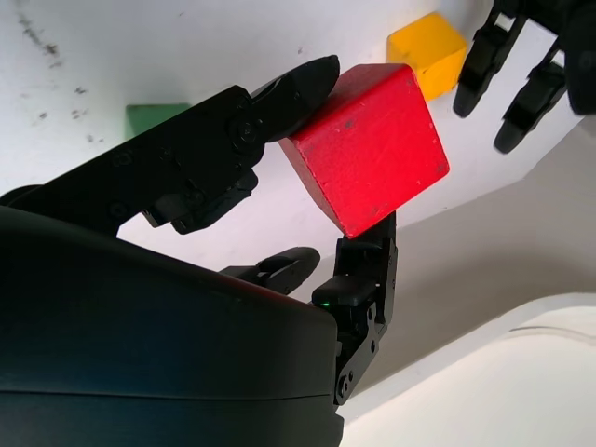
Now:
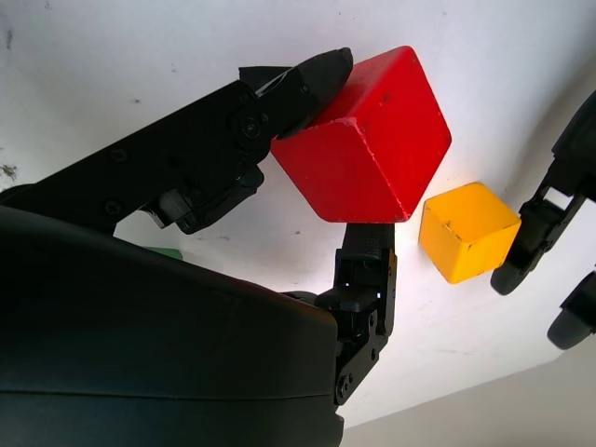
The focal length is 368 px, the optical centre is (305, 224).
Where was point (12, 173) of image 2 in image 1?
[54, 52]
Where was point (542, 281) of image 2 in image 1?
[503, 104]
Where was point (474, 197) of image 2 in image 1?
[430, 28]
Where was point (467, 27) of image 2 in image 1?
out of view
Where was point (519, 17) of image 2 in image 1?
out of view
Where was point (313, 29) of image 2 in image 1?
out of view
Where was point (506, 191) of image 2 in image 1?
[462, 18]
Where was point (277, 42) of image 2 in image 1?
out of view
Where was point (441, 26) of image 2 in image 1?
out of view
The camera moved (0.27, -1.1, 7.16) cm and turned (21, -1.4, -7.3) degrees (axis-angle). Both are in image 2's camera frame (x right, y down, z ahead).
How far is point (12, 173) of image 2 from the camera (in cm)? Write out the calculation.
In image 1: (54, 52)
Lens distortion: small
Without the rotation = (54, 52) rotated by (-21, 1.4, 7.3) degrees = (105, 173)
Parallax in x = 105 − 12 = 93 px
Pixels from centre = 105 − 305 = -200 px
Depth = (focal length × move right − pixels from centre × move ahead) / parallax = (368 × 0.27 − (-200) × 7.16) / 93 = (99.36 − (-1432)) / 93 = 1531.36 / 93 = 16.5 cm
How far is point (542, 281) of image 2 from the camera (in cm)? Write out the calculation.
In image 1: (503, 104)
Lens distortion: small
Without the rotation = (503, 104) rotated by (-21, 1.4, 7.3) degrees = (512, 268)
Parallax in x = 512 − 542 = -30 px
Pixels from centre = 512 − 305 = 207 px
Depth = (focal length × move right − pixels from centre × move ahead) / parallax = (368 × 0.27 − 207 × 7.16) / (-30) = (99.36 − 1482.12) / (-30) = -1382.76 / (-30) = 46.1 cm
